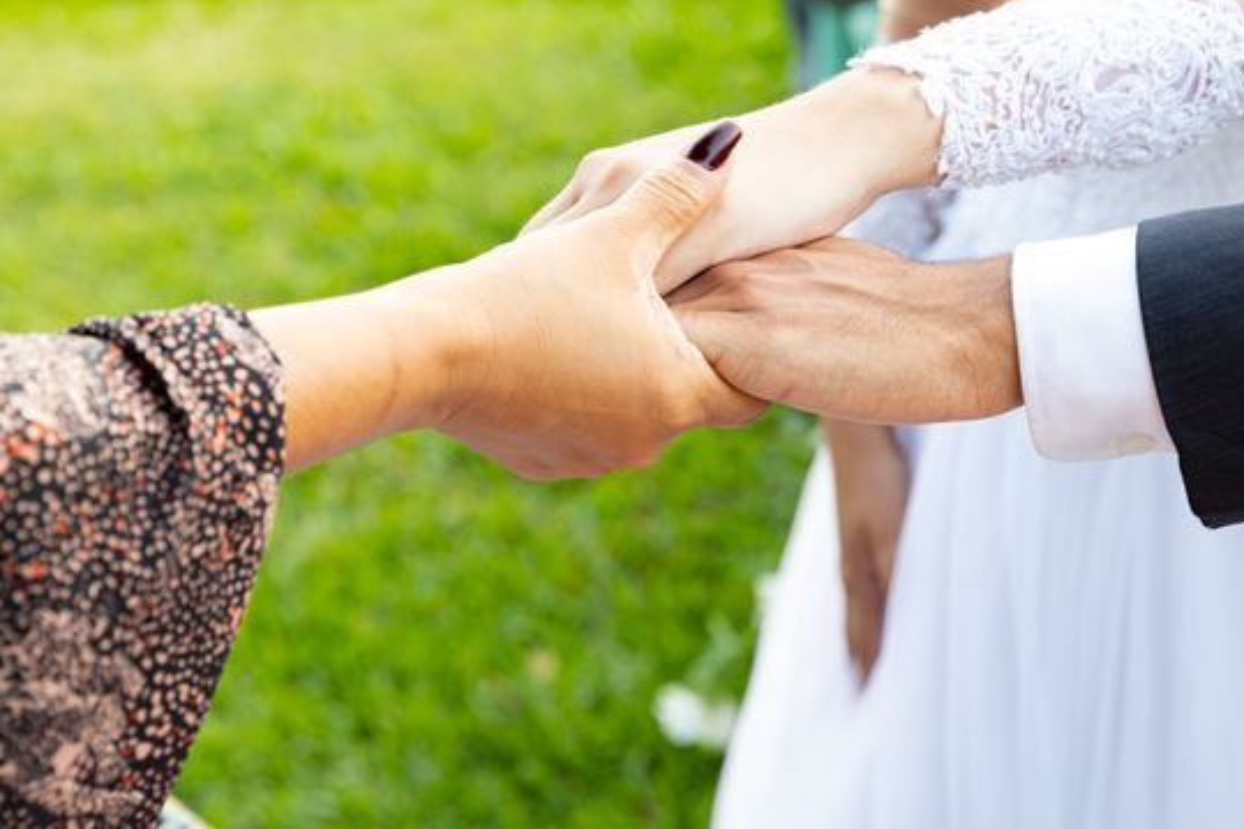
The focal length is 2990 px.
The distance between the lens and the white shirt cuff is 112.3 cm.
